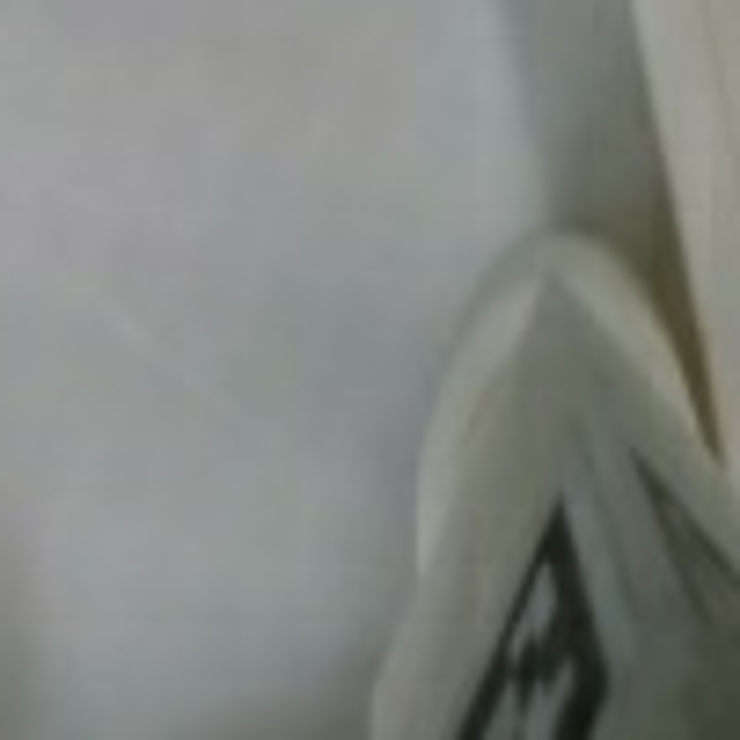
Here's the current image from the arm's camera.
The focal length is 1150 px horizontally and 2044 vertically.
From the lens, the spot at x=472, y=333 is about 0.151 m away.
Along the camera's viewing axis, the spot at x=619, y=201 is 0.149 m out.
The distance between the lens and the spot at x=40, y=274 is 0.165 m.
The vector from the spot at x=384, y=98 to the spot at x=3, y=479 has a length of 0.060 m.
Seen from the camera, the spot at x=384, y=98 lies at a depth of 0.154 m.
